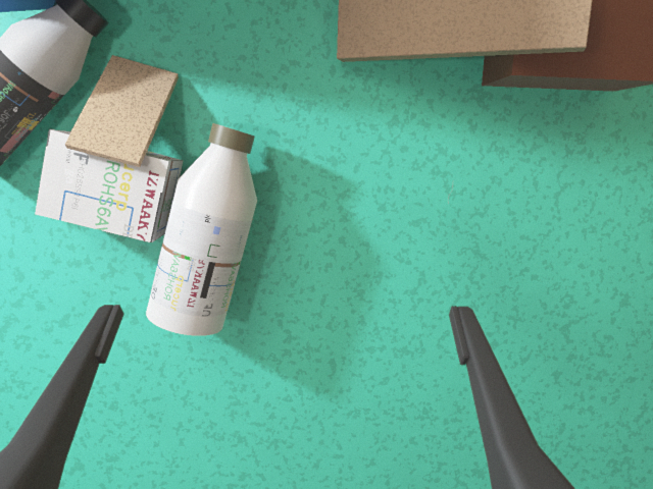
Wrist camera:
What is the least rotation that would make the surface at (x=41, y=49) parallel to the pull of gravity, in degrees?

64 deg

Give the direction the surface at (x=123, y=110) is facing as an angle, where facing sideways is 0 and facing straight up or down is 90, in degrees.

54 deg

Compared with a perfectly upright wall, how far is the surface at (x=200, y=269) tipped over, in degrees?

80 deg

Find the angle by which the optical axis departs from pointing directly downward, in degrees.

12 deg

